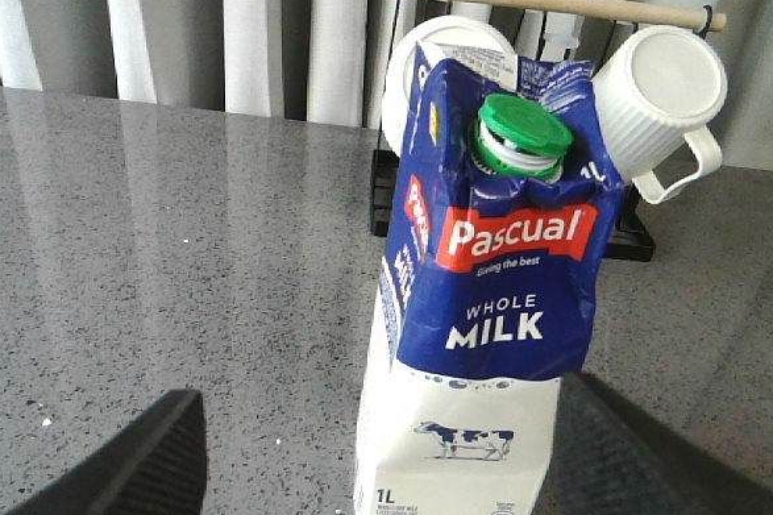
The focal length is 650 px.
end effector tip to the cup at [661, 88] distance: 14.7 inches.
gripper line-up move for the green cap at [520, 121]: 1.6 inches to the right; 1.7 inches up.
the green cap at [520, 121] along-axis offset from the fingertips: 4.0 inches.
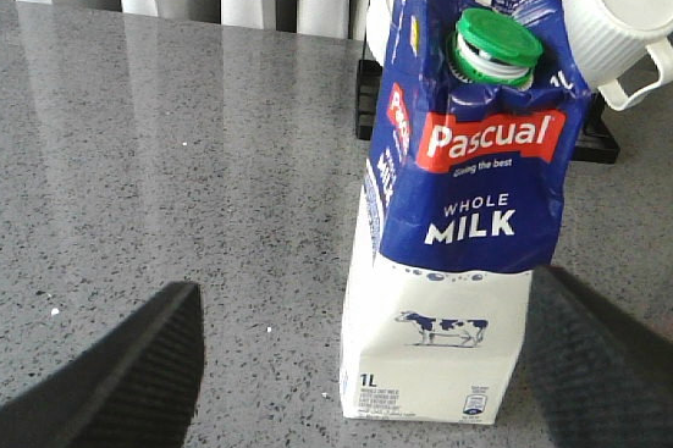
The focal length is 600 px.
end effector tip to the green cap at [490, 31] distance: 4.6 inches.
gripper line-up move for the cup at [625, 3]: 6.9 inches to the right; 1.1 inches up.
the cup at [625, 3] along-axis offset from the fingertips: 13.0 inches.
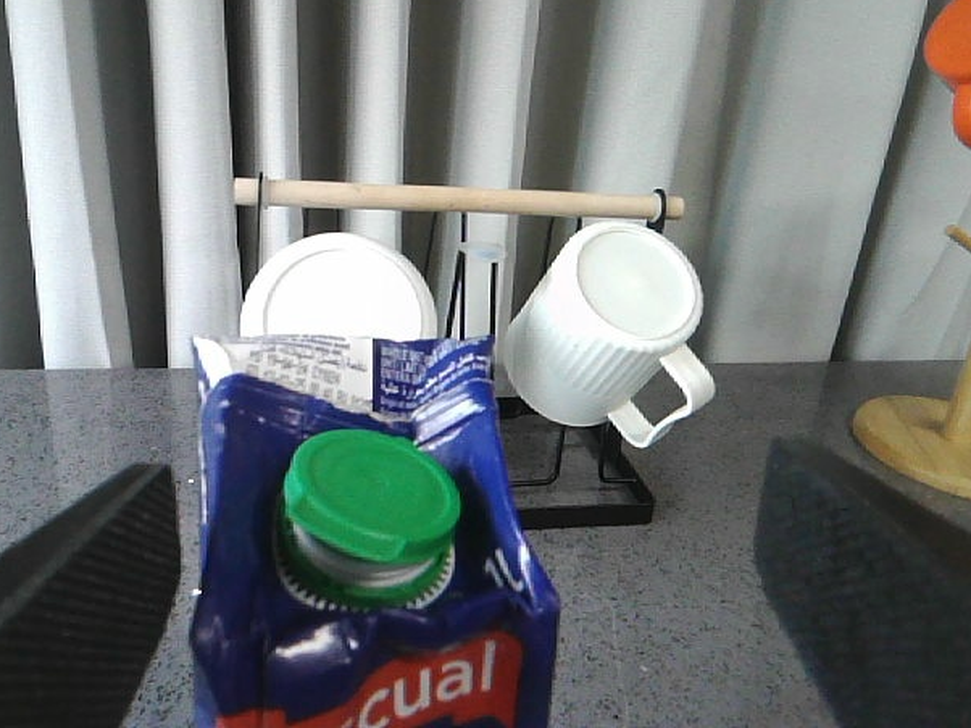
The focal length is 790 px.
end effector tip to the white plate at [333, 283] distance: 9.8 inches.
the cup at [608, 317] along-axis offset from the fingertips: 9.9 inches.
